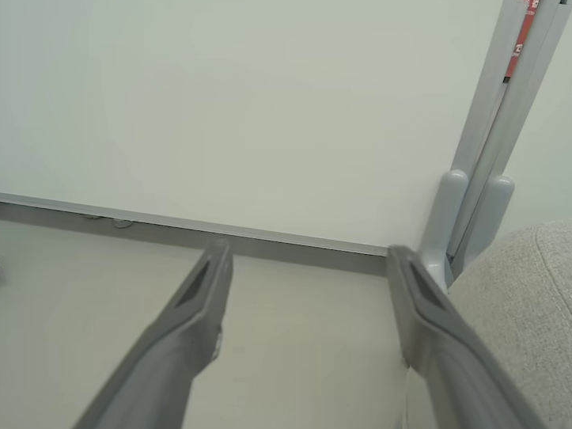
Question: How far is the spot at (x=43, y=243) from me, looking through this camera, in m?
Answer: about 0.731 m

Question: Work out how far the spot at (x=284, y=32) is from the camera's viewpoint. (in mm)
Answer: about 509 mm

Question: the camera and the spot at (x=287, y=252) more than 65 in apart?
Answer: no

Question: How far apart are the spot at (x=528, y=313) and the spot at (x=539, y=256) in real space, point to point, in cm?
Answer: about 5.1 cm

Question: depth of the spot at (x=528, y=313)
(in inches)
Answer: about 8.9 in

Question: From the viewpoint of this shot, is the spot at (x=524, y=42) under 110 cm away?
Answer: yes

